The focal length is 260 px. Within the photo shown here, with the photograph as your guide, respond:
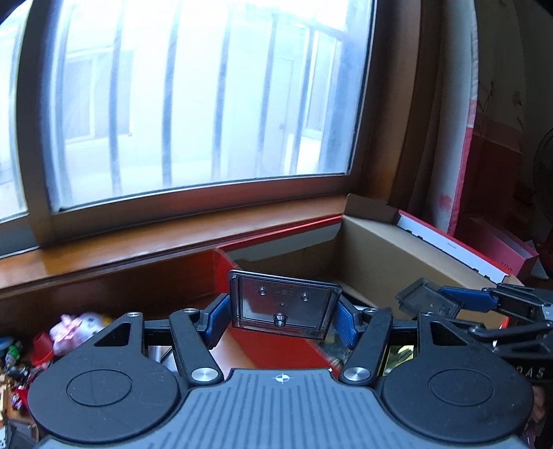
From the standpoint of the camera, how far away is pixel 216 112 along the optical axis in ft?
1.672

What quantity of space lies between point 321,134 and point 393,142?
22.0 centimetres

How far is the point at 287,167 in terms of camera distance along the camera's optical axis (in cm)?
69.3

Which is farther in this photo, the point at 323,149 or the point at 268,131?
the point at 323,149

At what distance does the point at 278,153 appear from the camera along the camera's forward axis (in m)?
0.655

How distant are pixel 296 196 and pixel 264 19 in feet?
1.445

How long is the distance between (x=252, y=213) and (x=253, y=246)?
0.138 m

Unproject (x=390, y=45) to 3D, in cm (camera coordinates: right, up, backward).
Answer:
(26.5, 48.0, -47.1)

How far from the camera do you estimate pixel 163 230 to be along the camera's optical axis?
37.5cm

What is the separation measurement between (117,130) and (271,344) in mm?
477

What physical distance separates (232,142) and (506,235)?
840mm

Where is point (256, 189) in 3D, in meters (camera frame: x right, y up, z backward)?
(-0.052, 0.095, -0.494)

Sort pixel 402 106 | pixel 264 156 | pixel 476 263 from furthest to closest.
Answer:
pixel 264 156
pixel 402 106
pixel 476 263

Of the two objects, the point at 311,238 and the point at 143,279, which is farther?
the point at 311,238

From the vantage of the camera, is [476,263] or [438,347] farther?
[476,263]

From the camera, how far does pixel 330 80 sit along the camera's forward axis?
2.046ft

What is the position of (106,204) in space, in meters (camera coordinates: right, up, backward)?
(-0.277, 0.053, -0.333)

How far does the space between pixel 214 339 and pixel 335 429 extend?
0.074 meters

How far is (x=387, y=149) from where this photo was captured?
1.918 ft

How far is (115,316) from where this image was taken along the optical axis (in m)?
0.308

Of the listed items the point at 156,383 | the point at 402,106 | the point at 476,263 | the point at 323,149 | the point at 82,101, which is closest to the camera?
the point at 156,383

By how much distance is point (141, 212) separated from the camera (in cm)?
37.7

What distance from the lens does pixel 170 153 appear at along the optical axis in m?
0.496
